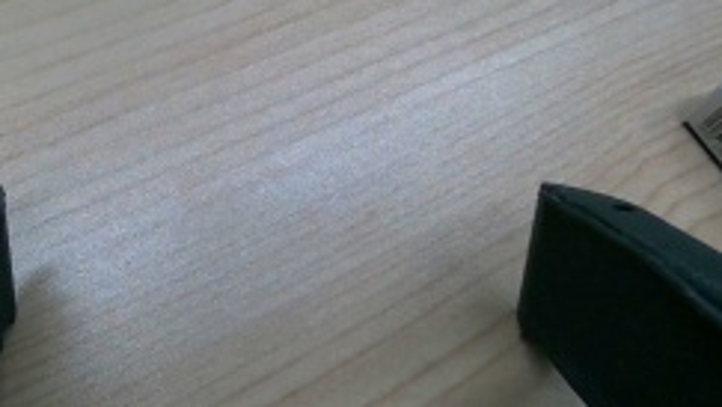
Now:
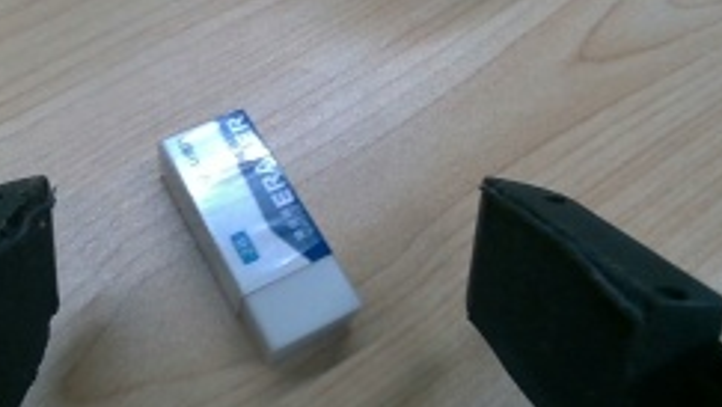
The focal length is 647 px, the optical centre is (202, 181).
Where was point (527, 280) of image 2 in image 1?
on the gripper
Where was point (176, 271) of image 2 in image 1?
[721, 223]
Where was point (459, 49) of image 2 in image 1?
out of view
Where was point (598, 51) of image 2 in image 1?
out of view
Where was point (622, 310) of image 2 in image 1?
on the gripper
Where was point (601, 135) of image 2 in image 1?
out of view
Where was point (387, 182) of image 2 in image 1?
out of view
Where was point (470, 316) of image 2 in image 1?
on the gripper
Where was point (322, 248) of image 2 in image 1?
out of view
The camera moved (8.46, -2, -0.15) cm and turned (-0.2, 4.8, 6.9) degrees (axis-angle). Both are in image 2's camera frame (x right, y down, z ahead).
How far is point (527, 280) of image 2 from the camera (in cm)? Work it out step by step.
In image 1: it moves with the camera, so can't triangulate
Depth ~ 8.1 cm
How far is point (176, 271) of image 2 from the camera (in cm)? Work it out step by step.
In image 1: (721, 223)
Lens distortion: small
Without the rotation = (721, 223) rotated by (0.2, -4.8, -6.9) degrees = (638, 163)
Shift in x = 638 - 176 = 462 px
Pixels from centre = 638 - 202 = 436 px
Depth = (focal length * move right - pixels from centre * move ahead) / shift = (647 * 8.46 - 436 * (-0.15)) / 462 = (5473.62 - (-65.4)) / 462 = 5539.02 / 462 = 12.0 cm
